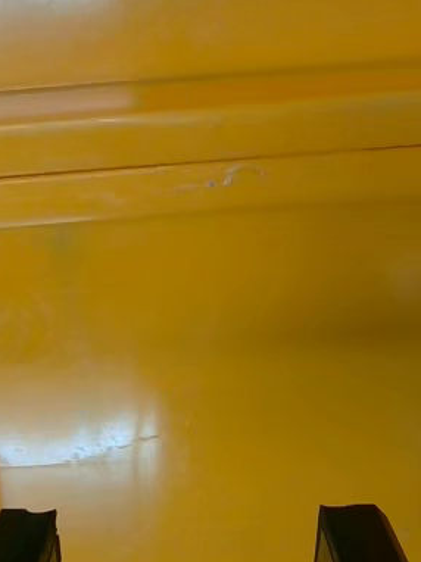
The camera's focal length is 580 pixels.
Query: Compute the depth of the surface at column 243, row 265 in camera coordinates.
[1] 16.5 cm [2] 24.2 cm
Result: 2
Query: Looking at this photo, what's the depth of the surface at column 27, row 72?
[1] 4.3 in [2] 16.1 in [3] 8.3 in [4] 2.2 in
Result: 3
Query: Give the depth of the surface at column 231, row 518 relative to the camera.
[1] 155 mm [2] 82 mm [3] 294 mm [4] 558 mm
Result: 3
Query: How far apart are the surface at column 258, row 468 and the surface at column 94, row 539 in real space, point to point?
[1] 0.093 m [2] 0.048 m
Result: 1
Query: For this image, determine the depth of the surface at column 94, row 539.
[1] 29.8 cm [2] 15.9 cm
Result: 1
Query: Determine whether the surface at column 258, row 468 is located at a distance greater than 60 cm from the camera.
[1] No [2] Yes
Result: 1
